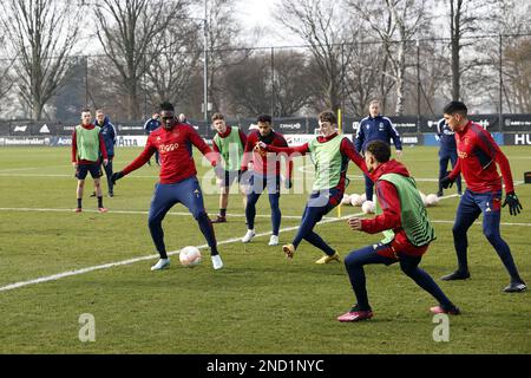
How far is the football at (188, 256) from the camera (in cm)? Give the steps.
Edges: (178, 256), (201, 256)
True span: about 27.7 cm
Apparent span = 201 - 178 = 23 px
Focal length: about 850 px
Distance from the camera = focal length * true span / apparent span = 850 * 27.7 / 23 = 1023.7 cm
